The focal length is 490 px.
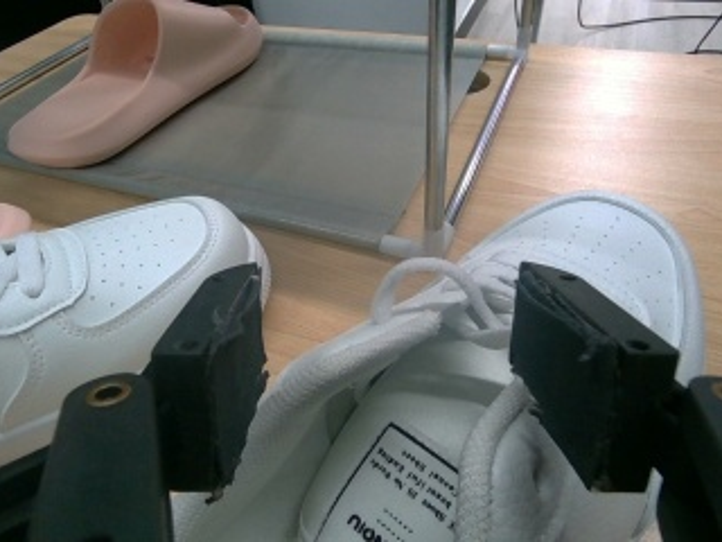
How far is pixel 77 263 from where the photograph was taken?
0.197 meters

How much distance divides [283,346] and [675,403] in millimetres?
194

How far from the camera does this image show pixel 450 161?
0.338 m

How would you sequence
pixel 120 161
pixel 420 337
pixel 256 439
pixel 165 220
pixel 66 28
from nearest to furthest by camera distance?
1. pixel 256 439
2. pixel 420 337
3. pixel 165 220
4. pixel 120 161
5. pixel 66 28

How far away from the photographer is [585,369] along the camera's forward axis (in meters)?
0.074

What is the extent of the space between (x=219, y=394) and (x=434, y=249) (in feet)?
0.672

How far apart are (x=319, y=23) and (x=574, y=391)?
1.938m

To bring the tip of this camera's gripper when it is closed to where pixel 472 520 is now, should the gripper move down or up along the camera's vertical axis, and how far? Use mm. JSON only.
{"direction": "down", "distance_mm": 36}

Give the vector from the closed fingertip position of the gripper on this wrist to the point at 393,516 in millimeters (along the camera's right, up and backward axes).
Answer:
(3, -58, -16)

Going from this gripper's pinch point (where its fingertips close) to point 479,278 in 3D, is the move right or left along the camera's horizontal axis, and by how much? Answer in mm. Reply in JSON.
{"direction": "right", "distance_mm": 31}

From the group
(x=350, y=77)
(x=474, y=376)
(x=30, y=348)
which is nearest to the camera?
(x=474, y=376)

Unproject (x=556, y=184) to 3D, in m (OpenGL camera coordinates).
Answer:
(0.122, 0.055, -0.312)

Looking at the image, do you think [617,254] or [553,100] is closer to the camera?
[617,254]

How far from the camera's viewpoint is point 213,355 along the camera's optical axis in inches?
2.73

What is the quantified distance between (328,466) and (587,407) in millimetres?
94

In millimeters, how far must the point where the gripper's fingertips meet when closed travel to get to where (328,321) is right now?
141

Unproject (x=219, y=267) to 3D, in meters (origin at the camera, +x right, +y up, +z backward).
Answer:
(-0.063, 0.002, -0.217)

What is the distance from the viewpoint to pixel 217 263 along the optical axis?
21.6 centimetres

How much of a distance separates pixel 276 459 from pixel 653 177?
0.296 metres

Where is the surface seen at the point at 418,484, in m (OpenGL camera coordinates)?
(0.015, -0.057, -0.132)

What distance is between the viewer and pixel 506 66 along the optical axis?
0.419 metres

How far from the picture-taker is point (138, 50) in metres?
0.421

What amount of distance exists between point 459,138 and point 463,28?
1792 mm

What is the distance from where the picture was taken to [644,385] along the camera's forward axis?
68 millimetres

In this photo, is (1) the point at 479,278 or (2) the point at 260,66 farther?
(2) the point at 260,66

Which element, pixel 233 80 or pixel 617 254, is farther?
pixel 233 80

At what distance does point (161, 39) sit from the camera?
38.0cm
